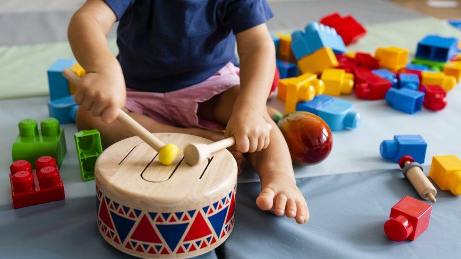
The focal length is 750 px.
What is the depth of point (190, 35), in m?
1.040
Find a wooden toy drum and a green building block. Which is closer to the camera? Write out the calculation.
Wooden toy drum: at (164, 199), depth ~ 78.4 cm
Green building block: at (39, 141), depth ~ 99.5 cm
Compare the depths: 78.4 < 99.5
Closer to the camera: wooden toy drum
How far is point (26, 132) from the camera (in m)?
1.003
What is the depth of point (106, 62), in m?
0.849
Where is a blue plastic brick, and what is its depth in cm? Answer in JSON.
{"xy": [316, 40], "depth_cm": 133.0}
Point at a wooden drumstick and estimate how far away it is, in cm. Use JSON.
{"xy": [136, 128], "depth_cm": 84.2}
